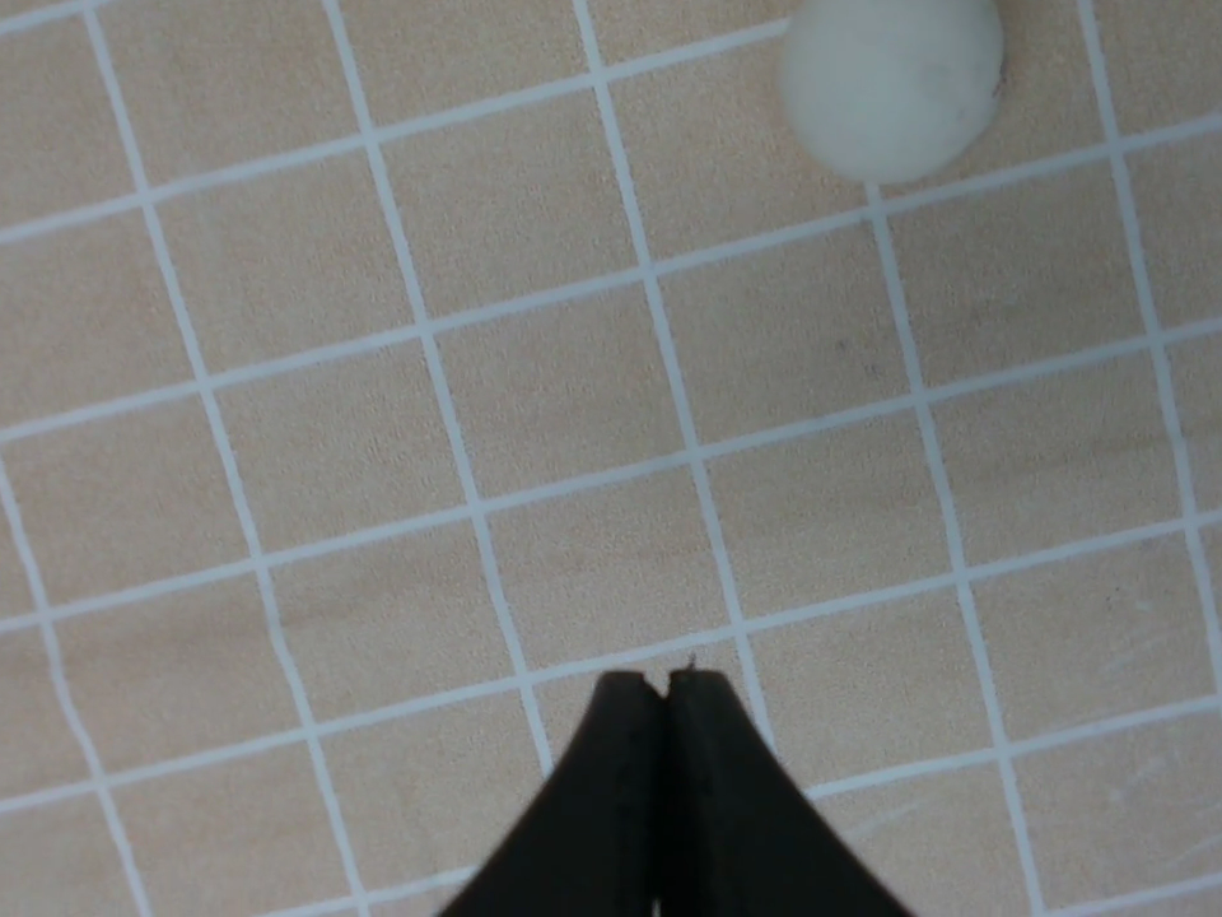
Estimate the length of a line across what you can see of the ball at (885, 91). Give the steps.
Physical size ≈ 3.7 cm
Edges: (779, 91), (999, 91)
Size in the image = 999 - 779 = 220 px
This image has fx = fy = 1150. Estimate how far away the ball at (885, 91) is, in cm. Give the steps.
Distance = focal length · physical size / size in the image = 1150 · 3.7 / 220 = 19.3 cm
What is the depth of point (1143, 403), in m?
0.234
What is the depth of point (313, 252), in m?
0.233
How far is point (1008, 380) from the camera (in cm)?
23.4
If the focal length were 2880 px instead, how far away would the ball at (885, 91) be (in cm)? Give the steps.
Distance = focal length · physical size / size in the image = 2880 · 3.7 / 220 = 48.4 cm
